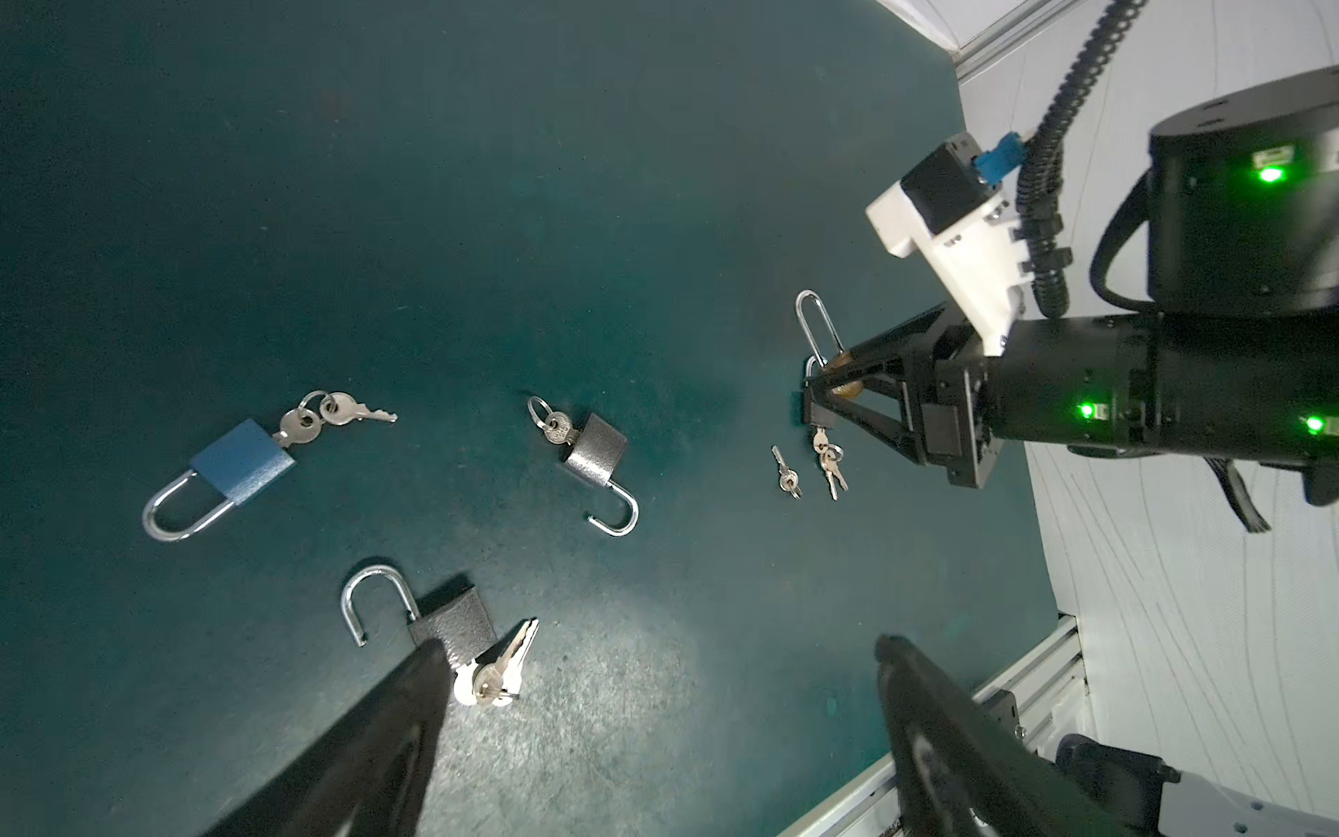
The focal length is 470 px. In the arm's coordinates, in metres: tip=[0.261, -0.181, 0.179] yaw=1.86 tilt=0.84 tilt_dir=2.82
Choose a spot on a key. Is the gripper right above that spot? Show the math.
Key: at (341, 408)
Spot straight below the gripper: (471, 568)
Offset right in the picture ≈ -0.061 m
Offset up in the picture ≈ 0.070 m
Picture right, in the arm's axes = (cos(yaw), sin(yaw)) = (cos(1.86), sin(1.86)) = (-0.285, 0.958)
Picture up, in the arm's axes = (-sin(yaw), cos(yaw)) = (-0.958, -0.285)
Move = offset right * picture right + offset up * picture up = -0.061 * (-0.285, 0.958) + 0.070 * (-0.958, -0.285) = (-0.050, -0.078) m
New position = tip + move = (0.261, -0.181) + (-0.050, -0.078) = (0.211, -0.259) m
Length of the move = sqrt((-0.050)^2 + (-0.078)^2) = 0.093 m
Lined up (within 0.02 m)? 0.093 >= 0.02, so no
